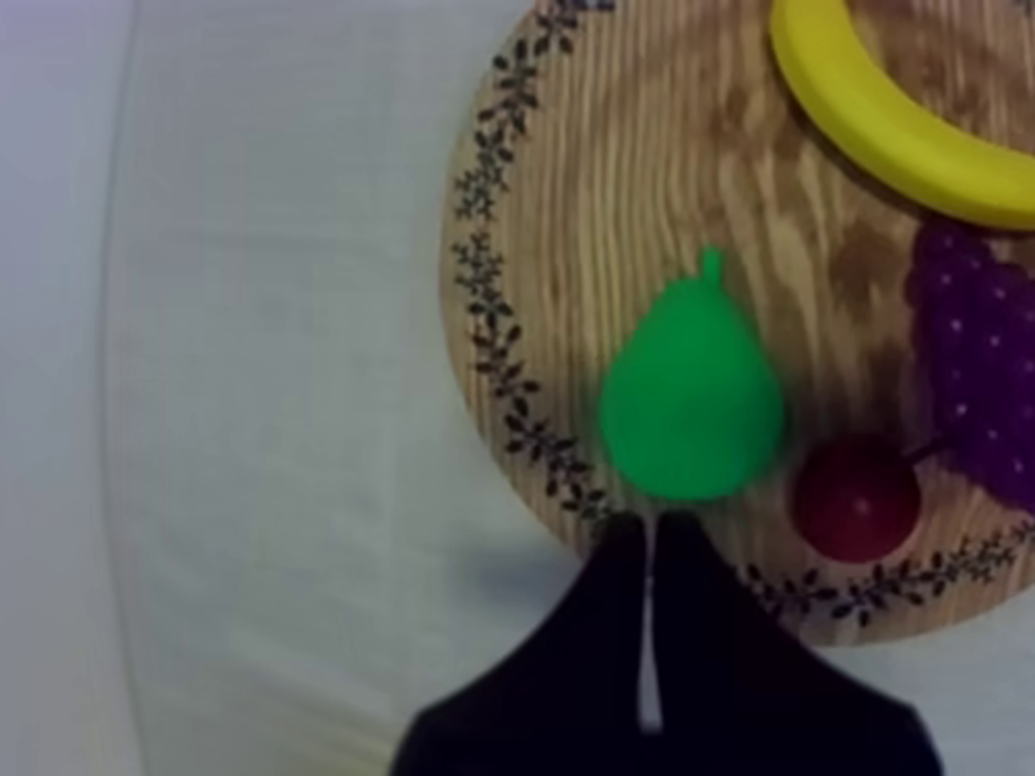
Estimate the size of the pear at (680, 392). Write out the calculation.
True size ≈ 7.2 cm
Edge pixels: (644, 317), (729, 494)
Size in pixels = √((729 − 644)² + (494 − 317)²) = 196 px
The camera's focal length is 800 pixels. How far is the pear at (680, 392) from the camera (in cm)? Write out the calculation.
Distance from the camera = focal length × true size ÷ size in pixels = 800 × 7.2 ÷ 196 = 29.4 cm
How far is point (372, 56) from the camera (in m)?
0.346
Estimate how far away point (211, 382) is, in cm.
39.1
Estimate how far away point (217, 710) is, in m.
0.436
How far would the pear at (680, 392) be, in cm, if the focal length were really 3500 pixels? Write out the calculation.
Distance from the camera = focal length × true size ÷ size in pixels = 3500 × 7.2 ÷ 196 = 128.6 cm
